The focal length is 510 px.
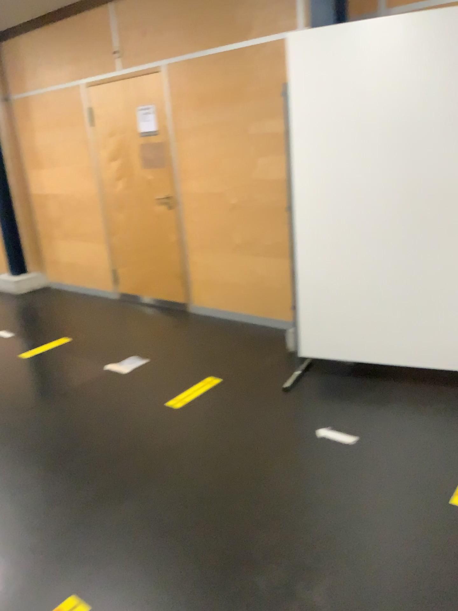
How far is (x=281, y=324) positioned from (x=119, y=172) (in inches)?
79.0

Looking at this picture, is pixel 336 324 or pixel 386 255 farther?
pixel 336 324

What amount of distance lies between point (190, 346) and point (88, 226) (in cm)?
187

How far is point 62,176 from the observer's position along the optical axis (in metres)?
4.99

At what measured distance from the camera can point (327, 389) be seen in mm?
3008

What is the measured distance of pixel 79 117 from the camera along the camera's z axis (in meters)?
4.63

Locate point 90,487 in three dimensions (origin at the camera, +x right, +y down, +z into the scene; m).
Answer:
(-0.62, 0.85, 2.31)

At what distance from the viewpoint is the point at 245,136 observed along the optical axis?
3754 mm

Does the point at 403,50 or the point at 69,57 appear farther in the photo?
the point at 69,57

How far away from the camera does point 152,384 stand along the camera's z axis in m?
3.24

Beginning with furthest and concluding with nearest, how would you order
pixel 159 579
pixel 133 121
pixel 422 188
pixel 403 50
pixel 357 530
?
1. pixel 133 121
2. pixel 422 188
3. pixel 403 50
4. pixel 357 530
5. pixel 159 579

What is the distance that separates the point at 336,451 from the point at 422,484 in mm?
414

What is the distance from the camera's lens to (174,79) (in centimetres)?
405

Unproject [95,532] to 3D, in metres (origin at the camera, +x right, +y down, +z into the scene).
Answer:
(-0.53, 0.92, 2.02)

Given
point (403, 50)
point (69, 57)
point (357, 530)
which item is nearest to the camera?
point (357, 530)

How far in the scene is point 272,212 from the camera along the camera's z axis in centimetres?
385

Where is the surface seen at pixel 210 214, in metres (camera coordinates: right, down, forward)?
(-0.15, -0.69, 4.16)

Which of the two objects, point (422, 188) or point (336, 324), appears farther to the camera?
point (336, 324)

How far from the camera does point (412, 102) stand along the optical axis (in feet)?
8.23

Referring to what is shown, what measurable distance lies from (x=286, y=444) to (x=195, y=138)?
2.56 m

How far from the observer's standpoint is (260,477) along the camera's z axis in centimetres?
227

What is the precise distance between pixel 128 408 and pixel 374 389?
56.5 inches

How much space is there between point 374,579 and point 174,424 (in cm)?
133
